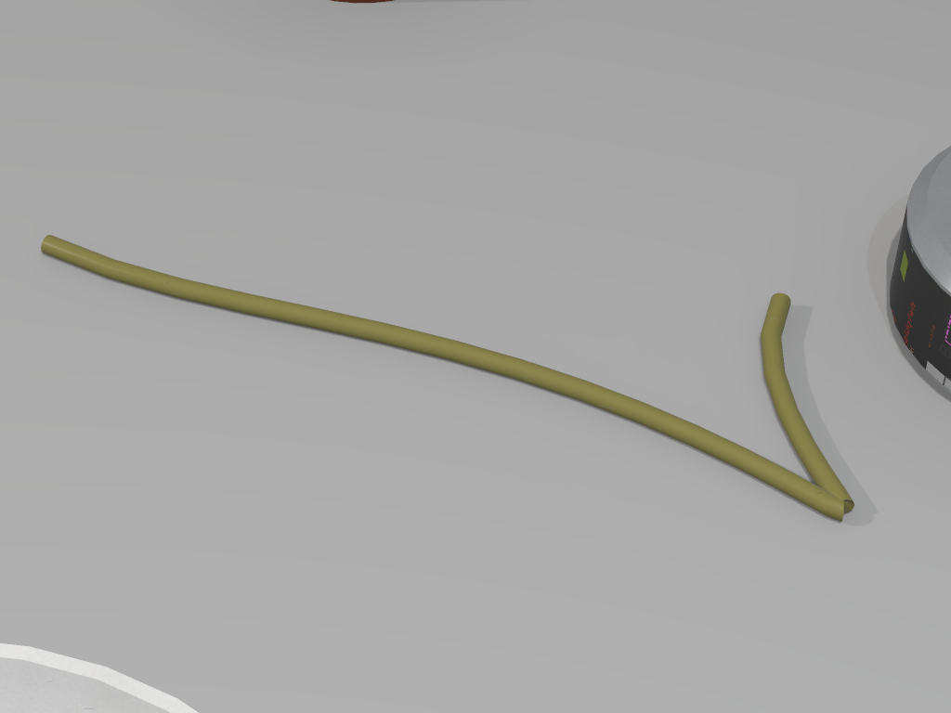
Operator: If I'm looking through this camera, how far away is the spot at pixel (107,686)? Answer in a sentence.
Robot: The spot at pixel (107,686) sits 35.0 cm from the camera.
Operator: How far is the spot at pixel (899,311) from where the picture was taken? Answer in a sentence.
Robot: The spot at pixel (899,311) appears at a camera distance of 48.8 cm.
Operator: Has the spot at pixel (792,432) got more than 30 cm of space between it and the camera?
Robot: yes
Operator: checking depth order, the spot at pixel (227,641) or the spot at pixel (940,162) nearer the camera? Answer in a sentence.
Robot: Of the spot at pixel (227,641) and the spot at pixel (940,162), the camera is closer to the spot at pixel (227,641).
Operator: Estimate how far the spot at pixel (940,162) lies from the spot at pixel (107,686) in the physical scene. Answer in a sentence.
Robot: The distance of the spot at pixel (107,686) from the spot at pixel (940,162) is about 24.8 cm.
Operator: What's the length of the vector from the spot at pixel (927,105) to the spot at pixel (899,311)? Reply in plain English.
Robot: Straight-line distance, the spot at pixel (927,105) to the spot at pixel (899,311): 10.0 cm.
